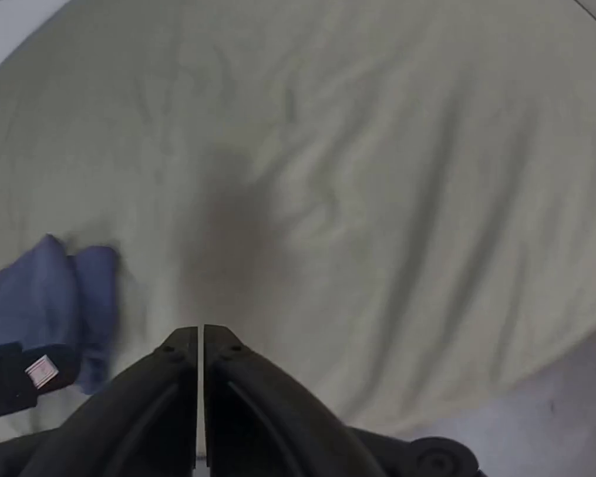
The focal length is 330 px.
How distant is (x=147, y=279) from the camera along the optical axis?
1.059 ft

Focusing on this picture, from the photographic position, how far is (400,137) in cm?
30.8

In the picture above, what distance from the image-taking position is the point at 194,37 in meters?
0.423

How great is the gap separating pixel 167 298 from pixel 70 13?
2.983ft

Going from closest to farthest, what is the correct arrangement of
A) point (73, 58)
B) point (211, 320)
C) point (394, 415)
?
1. point (394, 415)
2. point (211, 320)
3. point (73, 58)

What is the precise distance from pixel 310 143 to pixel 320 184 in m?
0.047

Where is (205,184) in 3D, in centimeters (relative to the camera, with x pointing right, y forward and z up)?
(-9.8, 34.1, 5.8)

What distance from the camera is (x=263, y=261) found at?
303 millimetres

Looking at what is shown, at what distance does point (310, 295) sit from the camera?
286mm

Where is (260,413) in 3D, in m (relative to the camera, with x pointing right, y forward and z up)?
(-0.006, 0.072, -0.041)

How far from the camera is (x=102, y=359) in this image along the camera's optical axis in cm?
30.2

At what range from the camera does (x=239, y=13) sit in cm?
41.6

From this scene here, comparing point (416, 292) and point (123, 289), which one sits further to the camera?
point (123, 289)

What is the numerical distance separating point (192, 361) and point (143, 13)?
0.671m

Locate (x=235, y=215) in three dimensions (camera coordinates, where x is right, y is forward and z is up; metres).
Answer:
(-0.060, 0.322, 0.022)

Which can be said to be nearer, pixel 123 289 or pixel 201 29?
pixel 123 289

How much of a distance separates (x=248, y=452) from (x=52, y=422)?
386mm

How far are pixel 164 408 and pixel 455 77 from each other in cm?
37.4

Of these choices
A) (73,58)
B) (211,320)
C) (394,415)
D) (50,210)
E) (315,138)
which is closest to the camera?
(394,415)

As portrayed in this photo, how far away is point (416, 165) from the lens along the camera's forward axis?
29.7 centimetres

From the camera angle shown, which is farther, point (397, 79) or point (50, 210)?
point (50, 210)

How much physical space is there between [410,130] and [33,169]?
0.584 m

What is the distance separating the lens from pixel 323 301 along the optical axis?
0.283 m
